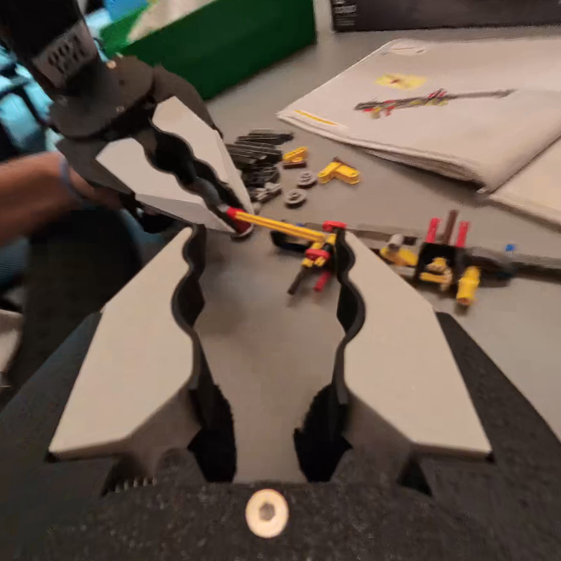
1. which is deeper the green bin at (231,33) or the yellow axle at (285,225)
green bin
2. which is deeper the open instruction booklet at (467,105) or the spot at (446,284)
open instruction booklet at (467,105)
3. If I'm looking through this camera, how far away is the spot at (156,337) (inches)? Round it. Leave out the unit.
3
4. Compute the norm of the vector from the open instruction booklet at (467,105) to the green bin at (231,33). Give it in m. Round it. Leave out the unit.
0.32
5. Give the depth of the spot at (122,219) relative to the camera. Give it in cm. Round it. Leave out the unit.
34
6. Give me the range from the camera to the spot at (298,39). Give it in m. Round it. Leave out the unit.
0.50
